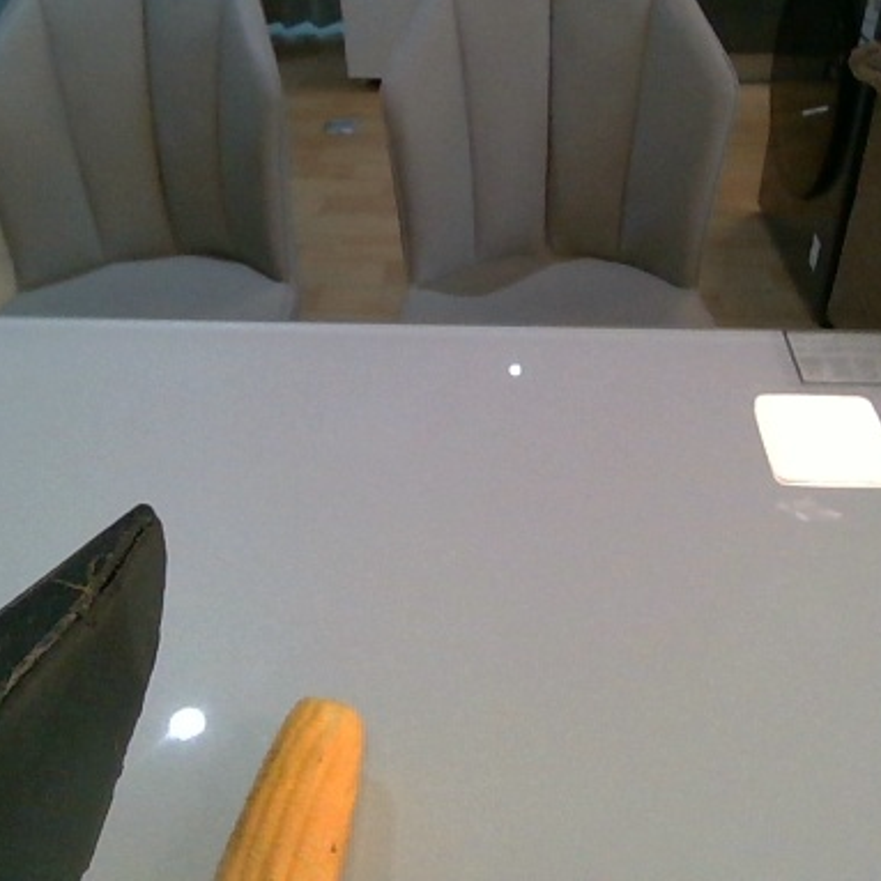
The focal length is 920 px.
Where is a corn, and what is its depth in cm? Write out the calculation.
Location: (297, 792)
Edges: (255, 785), (356, 808)
Apparent span = √((356 − 255)² + (808 − 785)²) = 104 px
True span ≈ 4.4 cm
Distance from the camera = focal length × true span / apparent span = 920 × 4.4 / 104 = 38.9 cm
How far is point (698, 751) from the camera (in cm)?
45.7
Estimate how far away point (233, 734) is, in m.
0.457
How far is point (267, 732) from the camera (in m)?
0.459
